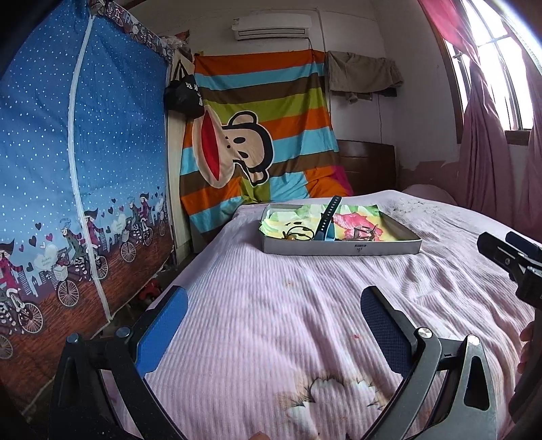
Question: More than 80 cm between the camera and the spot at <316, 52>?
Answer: Yes.

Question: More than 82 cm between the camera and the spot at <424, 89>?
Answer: Yes.

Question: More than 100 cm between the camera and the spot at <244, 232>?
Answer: No.

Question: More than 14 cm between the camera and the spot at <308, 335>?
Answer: Yes.

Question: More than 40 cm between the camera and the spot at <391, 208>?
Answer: Yes.

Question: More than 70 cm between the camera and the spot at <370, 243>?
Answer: No.

